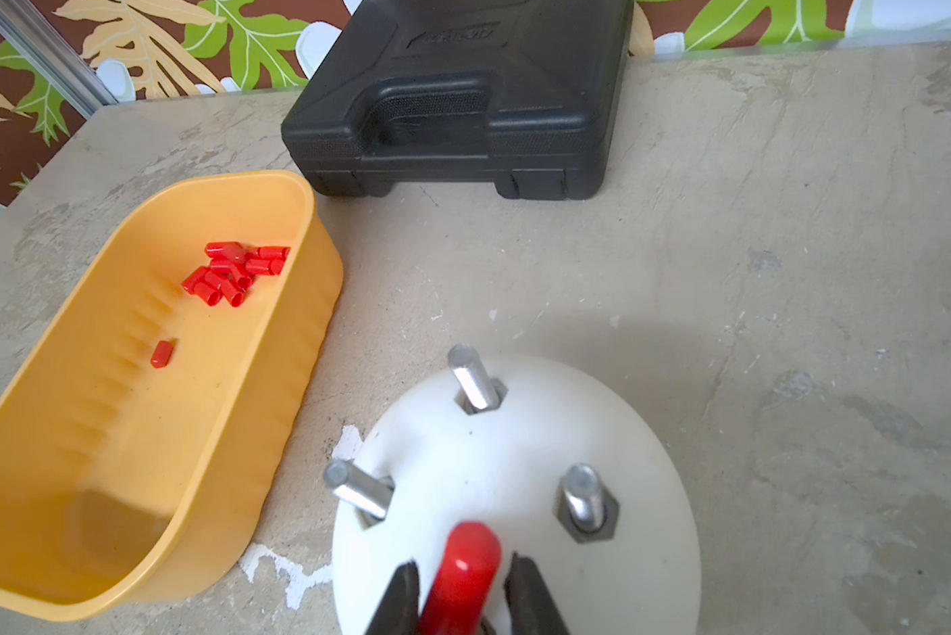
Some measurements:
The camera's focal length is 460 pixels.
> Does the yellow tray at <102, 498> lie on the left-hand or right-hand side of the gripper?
Left.
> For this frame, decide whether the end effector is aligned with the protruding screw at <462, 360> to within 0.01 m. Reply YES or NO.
NO.
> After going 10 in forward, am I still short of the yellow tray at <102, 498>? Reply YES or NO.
NO.
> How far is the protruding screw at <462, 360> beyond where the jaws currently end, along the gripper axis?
Around 0.037 m.
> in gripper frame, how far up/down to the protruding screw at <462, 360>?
Up by 0.030 m.
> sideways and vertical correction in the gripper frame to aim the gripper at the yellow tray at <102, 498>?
Left by 0.228 m, down by 0.128 m.
